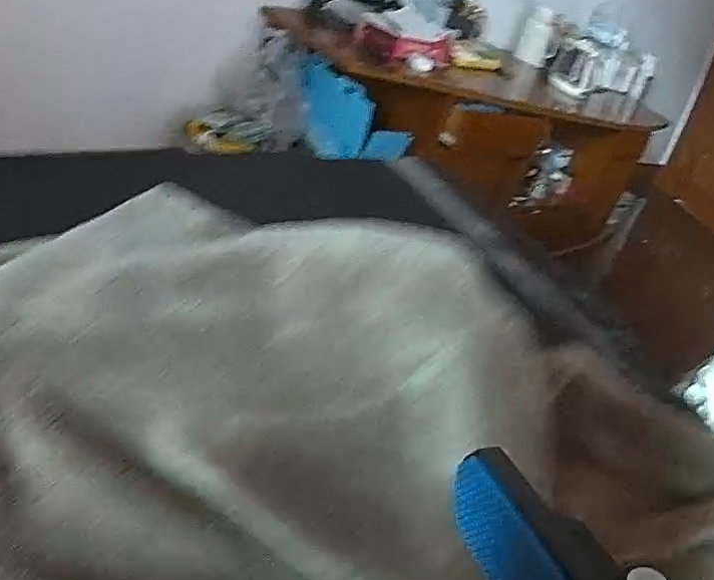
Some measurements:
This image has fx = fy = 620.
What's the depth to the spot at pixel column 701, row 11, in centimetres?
Its depth is about 302.8 cm.
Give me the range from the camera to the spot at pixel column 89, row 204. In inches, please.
Roughly 17.5 in from the viewpoint.
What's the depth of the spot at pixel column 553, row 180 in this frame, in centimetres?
215.9 cm from the camera.
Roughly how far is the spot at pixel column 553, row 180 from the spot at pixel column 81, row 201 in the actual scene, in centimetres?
Around 198.0 cm.
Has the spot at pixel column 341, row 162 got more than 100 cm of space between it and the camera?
No.
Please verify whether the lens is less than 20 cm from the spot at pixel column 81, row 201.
No.
